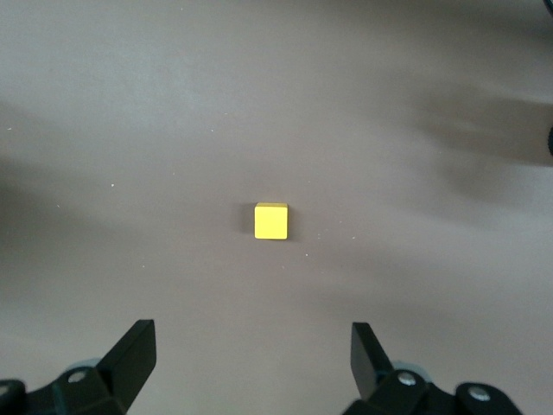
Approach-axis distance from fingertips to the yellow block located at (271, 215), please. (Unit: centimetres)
about 36.0 centimetres
